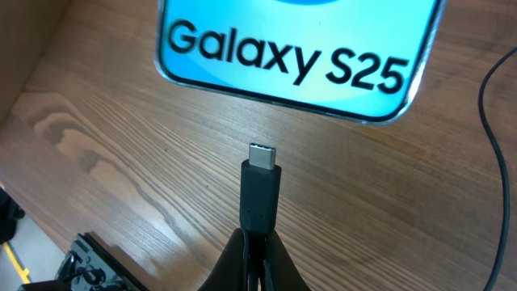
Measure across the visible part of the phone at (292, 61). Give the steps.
True span ~ 7.6 cm
Edge pixels: (156, 61), (426, 61)
Span in the image = 426 - 156 = 270 px
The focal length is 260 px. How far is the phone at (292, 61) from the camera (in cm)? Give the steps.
Distance from the camera = focal length * true span / span in the image = 260 * 7.6 / 270 = 7.3 cm
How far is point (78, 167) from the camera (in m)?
0.51
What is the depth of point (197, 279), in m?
0.38
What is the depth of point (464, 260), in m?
0.28
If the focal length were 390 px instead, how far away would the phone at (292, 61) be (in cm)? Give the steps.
Distance from the camera = focal length * true span / span in the image = 390 * 7.6 / 270 = 11.0 cm
